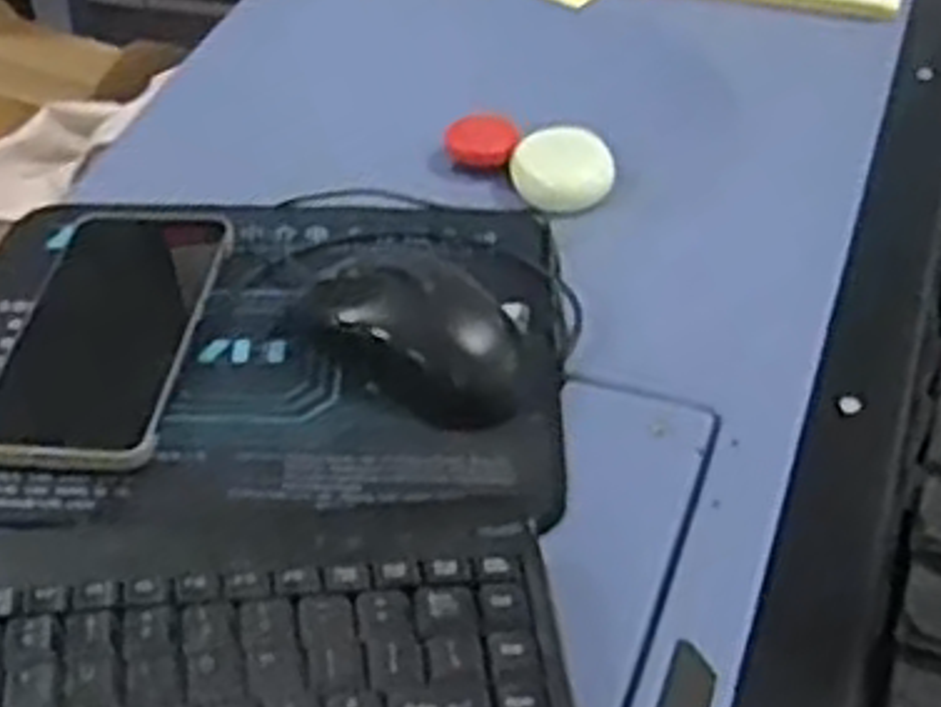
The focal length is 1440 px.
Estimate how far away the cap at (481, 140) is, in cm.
75.9
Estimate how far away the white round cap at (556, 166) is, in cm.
72.7
